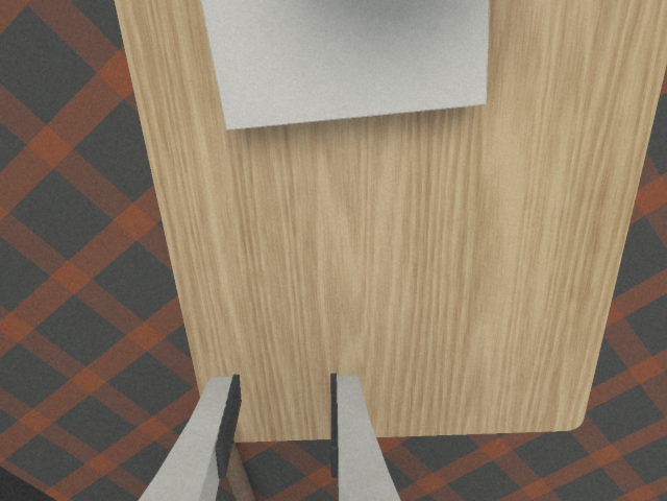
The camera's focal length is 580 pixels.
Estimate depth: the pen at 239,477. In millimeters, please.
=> approximately 326 mm
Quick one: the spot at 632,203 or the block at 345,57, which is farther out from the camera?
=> the spot at 632,203
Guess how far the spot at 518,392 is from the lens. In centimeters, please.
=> approximately 30.7 cm
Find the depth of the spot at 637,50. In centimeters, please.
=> approximately 22.0 cm
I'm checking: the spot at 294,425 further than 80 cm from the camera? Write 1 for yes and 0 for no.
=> 0
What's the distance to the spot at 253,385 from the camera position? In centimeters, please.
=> approximately 30.4 cm
